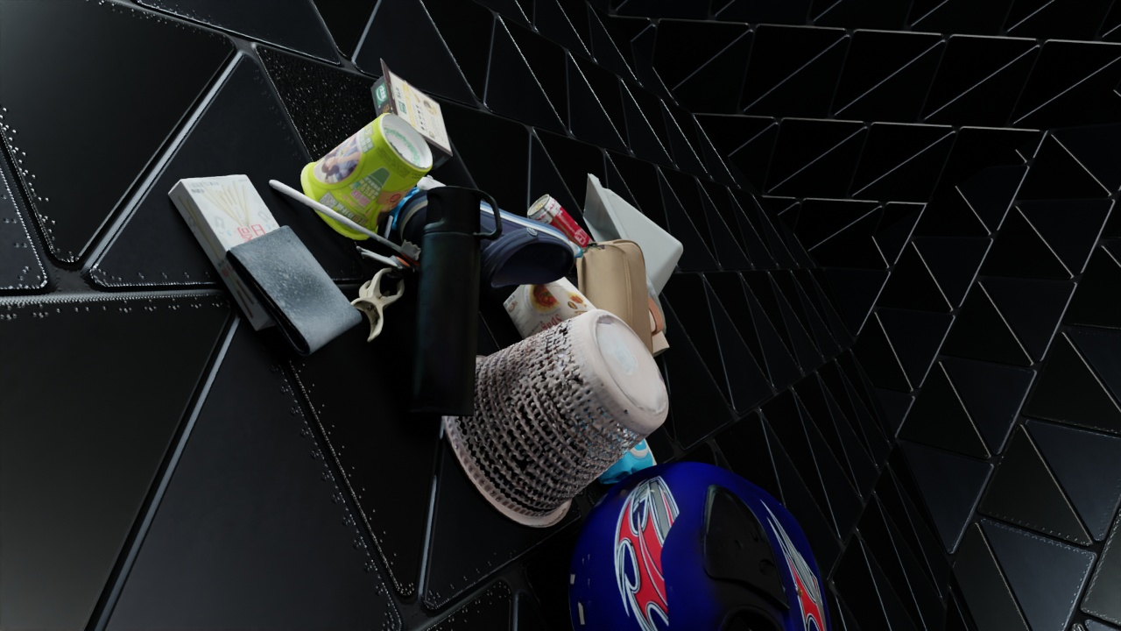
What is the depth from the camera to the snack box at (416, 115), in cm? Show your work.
Edges: (375, 82), (452, 153)
Real size across the view ≈ 15.2 cm
Apparent size = √((452 − 375)² + (153 − 82)²) = 105 px
Focal length ≈ 800 px
Depth = focal length × real size ÷ apparent size = 800 × 15.2 ÷ 105 = 115.8 cm
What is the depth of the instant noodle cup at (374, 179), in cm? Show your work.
Edges: (409, 123), (333, 209)
Real size across the view ≈ 13.3 cm
Apparent size = √((409 − 333)² + (209 − 123)²) = 115 px
Depth = focal length × real size ÷ apparent size = 800 × 13.3 ÷ 115 = 92.5 cm
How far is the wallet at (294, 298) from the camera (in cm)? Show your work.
Edges: (256, 237), (334, 339)
Real size across the view ≈ 12.3 cm
Apparent size = √((334 − 256)² + (339 − 237)²) = 128 px
Depth = focal length × real size ÷ apparent size = 800 × 12.3 ÷ 128 = 76.9 cm
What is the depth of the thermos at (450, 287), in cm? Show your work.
Edges: (467, 188), (434, 413)
Real size across the view ≈ 24.2 cm
Apparent size = √((467 − 434)² + (413 − 188)²) = 227 px
Depth = focal length × real size ÷ apparent size = 800 × 24.2 ÷ 227 = 85.3 cm
